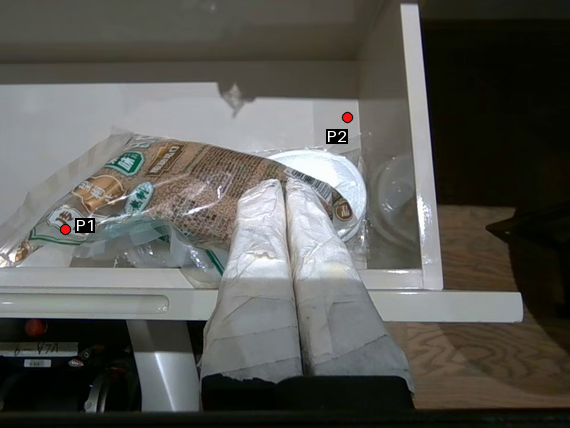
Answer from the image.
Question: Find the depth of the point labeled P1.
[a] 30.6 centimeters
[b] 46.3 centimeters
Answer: a

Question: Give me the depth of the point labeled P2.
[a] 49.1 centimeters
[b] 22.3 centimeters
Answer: a

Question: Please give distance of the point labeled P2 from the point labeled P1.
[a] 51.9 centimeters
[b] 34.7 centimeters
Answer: b

